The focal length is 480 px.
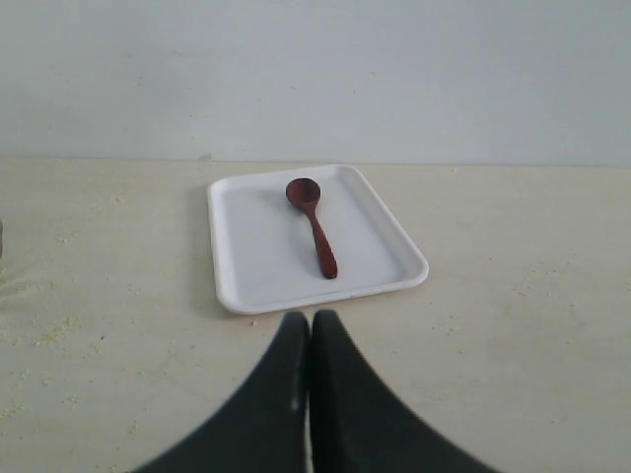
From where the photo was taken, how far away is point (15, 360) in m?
0.379

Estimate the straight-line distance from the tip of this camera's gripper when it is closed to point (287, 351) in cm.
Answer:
2.7

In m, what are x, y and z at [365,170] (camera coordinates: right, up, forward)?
(0.069, 0.060, 0.660)

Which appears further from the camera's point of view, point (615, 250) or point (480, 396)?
point (615, 250)

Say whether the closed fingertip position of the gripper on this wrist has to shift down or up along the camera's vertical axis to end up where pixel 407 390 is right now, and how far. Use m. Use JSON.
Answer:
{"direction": "down", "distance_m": 0.093}

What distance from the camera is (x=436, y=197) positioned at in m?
0.590

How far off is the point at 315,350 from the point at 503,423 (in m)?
0.281

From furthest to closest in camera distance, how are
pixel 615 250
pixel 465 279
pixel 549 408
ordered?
pixel 615 250 → pixel 465 279 → pixel 549 408

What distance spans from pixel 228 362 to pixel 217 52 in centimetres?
39.4

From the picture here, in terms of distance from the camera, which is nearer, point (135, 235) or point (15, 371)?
point (15, 371)

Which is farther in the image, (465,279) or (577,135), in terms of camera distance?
(577,135)

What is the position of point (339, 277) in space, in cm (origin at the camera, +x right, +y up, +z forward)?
(2.4, -5.9, 45.6)

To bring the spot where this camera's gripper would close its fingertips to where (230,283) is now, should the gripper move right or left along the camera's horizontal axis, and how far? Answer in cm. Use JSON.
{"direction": "left", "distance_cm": 7.7}

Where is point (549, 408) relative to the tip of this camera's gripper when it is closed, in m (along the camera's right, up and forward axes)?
(0.159, -0.099, 0.211)

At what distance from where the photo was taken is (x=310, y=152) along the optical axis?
673 millimetres

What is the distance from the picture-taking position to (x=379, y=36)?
1.901ft

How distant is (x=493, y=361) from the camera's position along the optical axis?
0.368m

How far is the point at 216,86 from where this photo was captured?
0.630 meters

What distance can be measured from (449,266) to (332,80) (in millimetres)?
284

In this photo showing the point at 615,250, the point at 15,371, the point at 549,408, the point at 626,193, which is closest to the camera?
the point at 549,408

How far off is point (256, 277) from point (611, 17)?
486 millimetres

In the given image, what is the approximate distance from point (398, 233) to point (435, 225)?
52 millimetres

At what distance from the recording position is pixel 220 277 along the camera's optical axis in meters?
0.450

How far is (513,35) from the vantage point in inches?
22.33

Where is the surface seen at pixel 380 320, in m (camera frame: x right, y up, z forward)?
(0.055, -0.089, 0.408)

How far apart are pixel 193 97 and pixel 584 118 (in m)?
0.500

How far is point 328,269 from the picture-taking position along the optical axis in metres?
0.459
